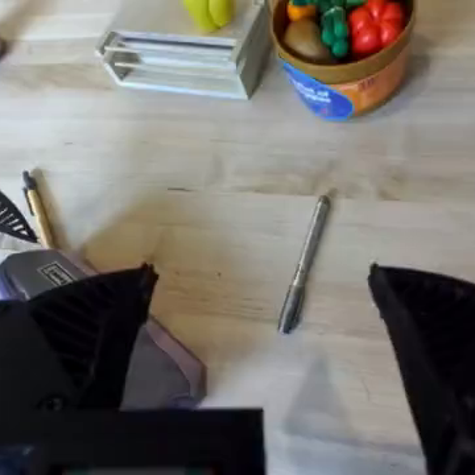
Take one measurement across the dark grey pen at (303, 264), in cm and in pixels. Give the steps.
Actual span ≈ 14.1 cm
Edge pixels: (285, 332), (323, 195)
Span in the image = √((323 - 285)² + (332 - 195)²) = 142 px
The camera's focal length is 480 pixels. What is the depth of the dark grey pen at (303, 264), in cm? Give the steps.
Depth = focal length × actual span / span in the image = 480 × 14.1 / 142 = 47.7 cm
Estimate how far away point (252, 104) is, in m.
0.561
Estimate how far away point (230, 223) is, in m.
0.506
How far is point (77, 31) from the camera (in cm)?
68.5
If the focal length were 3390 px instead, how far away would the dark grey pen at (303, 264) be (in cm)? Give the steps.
Depth = focal length × actual span / span in the image = 3390 × 14.1 / 142 = 336.6 cm
